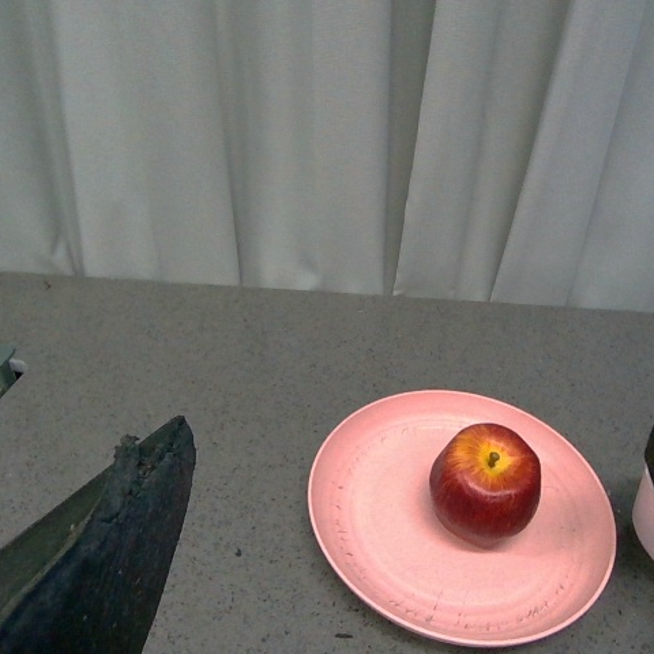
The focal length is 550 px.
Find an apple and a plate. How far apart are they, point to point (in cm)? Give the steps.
Apple: at (484, 477), depth ≈ 36.5 cm
Plate: at (451, 592), depth ≈ 36.7 cm
Difference across the image ≈ 8.2 cm
Depth difference = 36.7 - 36.5 = 0.2 cm
Total distance = √(difference across the image² + depth difference²) = √(8.2² + 0.2²) = 8.2 cm
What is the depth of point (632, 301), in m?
0.706
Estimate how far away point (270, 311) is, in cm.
65.7
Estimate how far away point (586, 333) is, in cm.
66.0
